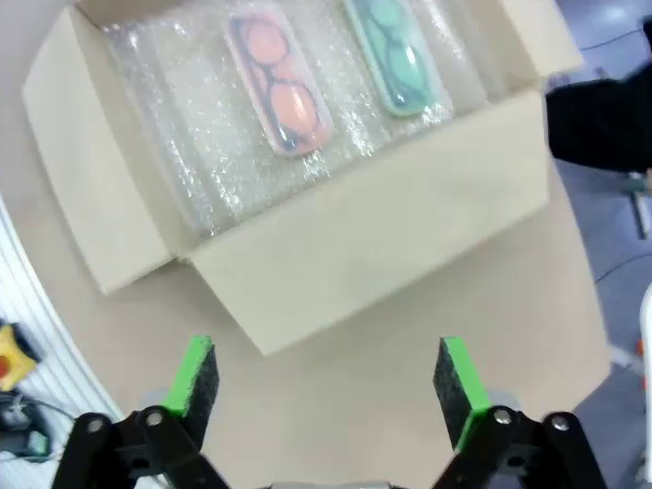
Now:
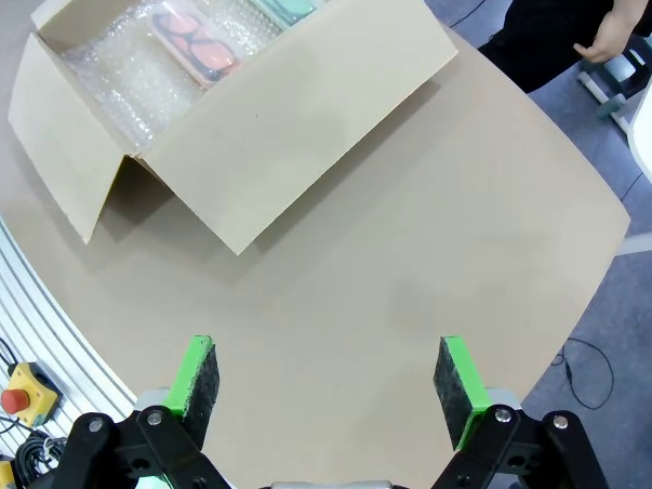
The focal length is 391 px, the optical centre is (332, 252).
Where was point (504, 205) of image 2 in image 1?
[515, 349]
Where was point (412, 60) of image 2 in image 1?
[505, 205]
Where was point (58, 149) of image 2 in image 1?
[83, 187]
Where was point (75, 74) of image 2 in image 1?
[114, 66]
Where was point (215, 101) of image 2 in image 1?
[291, 219]
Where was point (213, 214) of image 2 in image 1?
[254, 327]
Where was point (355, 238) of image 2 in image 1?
[376, 352]
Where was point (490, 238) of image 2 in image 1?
[490, 376]
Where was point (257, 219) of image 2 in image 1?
[296, 336]
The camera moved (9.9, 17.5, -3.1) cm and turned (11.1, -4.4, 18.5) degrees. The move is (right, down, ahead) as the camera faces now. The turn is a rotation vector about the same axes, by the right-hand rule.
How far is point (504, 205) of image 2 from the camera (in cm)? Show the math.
In image 1: (515, 349)
Lens distortion: too large to triangulate
Estimated depth ~ 43.2 cm
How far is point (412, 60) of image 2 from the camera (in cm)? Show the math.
In image 1: (505, 205)
Lens distortion: too large to triangulate
Estimated depth ~ 38.5 cm
